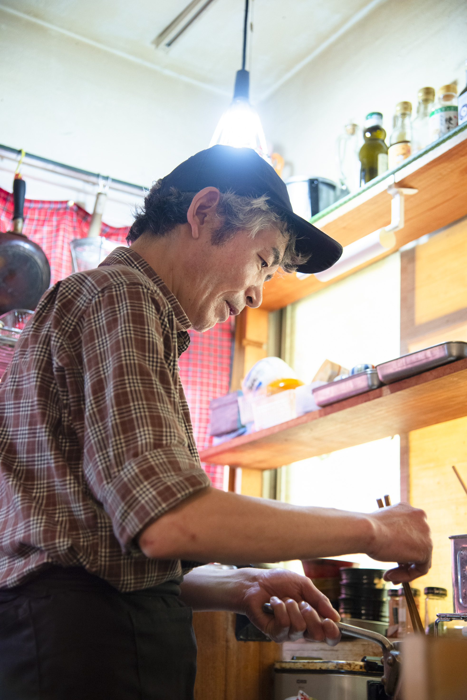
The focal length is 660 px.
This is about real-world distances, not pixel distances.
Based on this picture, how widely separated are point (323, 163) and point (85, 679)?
211 cm

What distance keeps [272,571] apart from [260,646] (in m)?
0.44

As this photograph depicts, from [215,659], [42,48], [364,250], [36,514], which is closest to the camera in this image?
[36,514]

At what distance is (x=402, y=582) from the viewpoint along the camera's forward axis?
1.07 m

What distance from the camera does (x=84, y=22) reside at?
256 cm

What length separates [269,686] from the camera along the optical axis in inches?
61.0

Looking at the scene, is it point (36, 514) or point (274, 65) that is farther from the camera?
point (274, 65)

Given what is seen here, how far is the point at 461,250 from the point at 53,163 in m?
1.43

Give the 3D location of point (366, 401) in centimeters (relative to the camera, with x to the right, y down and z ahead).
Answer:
(33, 13, 165)

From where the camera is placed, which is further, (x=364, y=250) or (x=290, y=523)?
(x=364, y=250)

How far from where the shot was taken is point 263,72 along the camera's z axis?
2787mm

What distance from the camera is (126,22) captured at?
2.55 m

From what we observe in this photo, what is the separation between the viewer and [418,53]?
215 cm

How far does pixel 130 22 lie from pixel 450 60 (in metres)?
1.25

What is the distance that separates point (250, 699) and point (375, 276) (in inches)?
52.4

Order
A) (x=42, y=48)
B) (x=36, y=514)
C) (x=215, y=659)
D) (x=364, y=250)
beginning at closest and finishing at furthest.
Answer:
(x=36, y=514)
(x=215, y=659)
(x=364, y=250)
(x=42, y=48)

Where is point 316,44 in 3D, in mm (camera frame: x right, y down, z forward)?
(329, -1212, 2609)

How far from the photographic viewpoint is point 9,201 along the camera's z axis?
2.35 metres

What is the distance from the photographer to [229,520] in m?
0.74

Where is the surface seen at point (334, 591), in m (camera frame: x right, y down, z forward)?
(0.27, 0.66, 1.79)

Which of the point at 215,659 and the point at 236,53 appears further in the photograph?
the point at 236,53

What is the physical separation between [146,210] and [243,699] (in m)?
1.11

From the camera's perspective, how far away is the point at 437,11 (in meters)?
2.11
